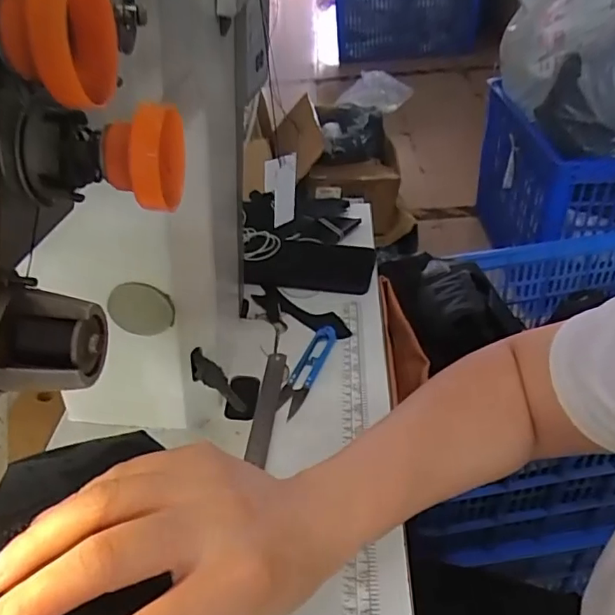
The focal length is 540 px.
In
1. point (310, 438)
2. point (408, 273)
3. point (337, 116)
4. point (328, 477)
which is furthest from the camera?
point (337, 116)

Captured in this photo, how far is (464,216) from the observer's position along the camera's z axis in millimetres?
2319

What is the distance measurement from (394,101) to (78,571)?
192.7 centimetres

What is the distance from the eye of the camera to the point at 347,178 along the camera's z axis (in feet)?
5.58

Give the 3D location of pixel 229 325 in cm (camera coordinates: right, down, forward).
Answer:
(-8.3, 1.9, 57.4)

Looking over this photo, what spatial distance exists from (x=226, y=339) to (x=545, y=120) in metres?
1.34

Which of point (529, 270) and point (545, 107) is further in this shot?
point (545, 107)

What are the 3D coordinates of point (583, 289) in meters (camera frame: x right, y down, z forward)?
(0.546, -0.035, 1.071)

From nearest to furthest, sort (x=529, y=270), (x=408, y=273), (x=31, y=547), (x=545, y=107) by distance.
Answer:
(x=31, y=547), (x=408, y=273), (x=529, y=270), (x=545, y=107)

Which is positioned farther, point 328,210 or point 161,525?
point 328,210

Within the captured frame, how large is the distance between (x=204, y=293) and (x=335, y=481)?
0.19 meters

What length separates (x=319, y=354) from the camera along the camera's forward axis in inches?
21.51

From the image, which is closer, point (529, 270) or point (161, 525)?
point (161, 525)

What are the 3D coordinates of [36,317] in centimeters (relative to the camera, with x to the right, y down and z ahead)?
(-5.6, 0.2, 11.3)

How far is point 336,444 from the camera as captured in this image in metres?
0.48

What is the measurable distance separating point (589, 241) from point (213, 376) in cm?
83.8

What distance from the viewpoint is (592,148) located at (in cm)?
139.9

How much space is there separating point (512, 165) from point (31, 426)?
1687mm

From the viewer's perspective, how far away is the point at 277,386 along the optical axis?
0.53m

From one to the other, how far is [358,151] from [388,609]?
1656 mm

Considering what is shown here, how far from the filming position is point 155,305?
38.2 centimetres

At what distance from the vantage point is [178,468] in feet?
0.75

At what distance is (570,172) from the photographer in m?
1.43
